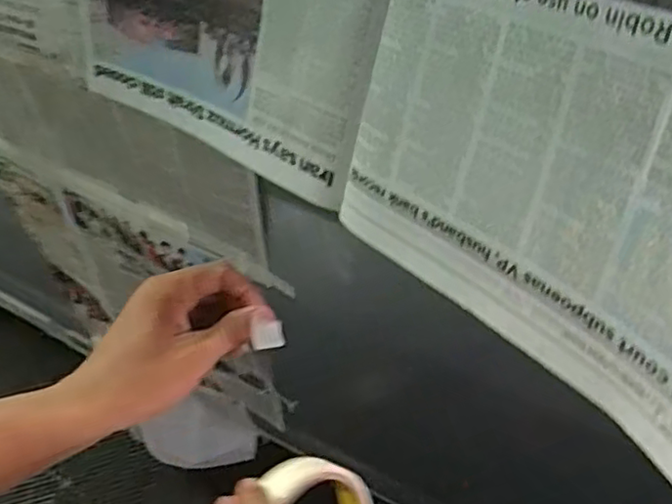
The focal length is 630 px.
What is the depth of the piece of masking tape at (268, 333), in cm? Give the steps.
Edge pixels: (250, 339), (285, 338)
Physical size ≈ 2.4 cm
Apparent size = sqrt((285 - 250)^2 + (339 - 338)^2) = 35 px
Distance = focal length * physical size / apparent size = 630 * 2.4 / 35 = 43.2 cm
